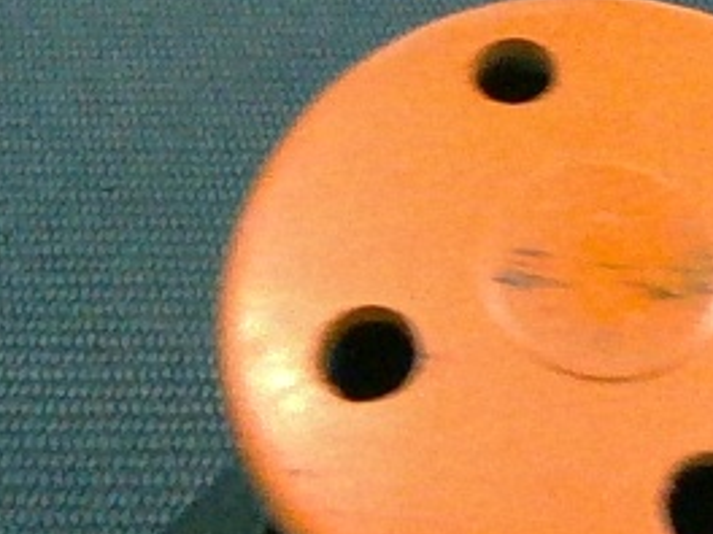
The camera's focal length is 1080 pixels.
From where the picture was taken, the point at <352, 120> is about 0.072 metres away.
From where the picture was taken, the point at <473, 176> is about 0.067 metres away.
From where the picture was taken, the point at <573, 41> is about 0.070 metres away.
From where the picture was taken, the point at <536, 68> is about 0.072 metres away.
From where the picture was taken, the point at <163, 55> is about 0.185 metres away.
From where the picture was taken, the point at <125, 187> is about 0.170 metres away.
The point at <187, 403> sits 0.148 metres from the camera.
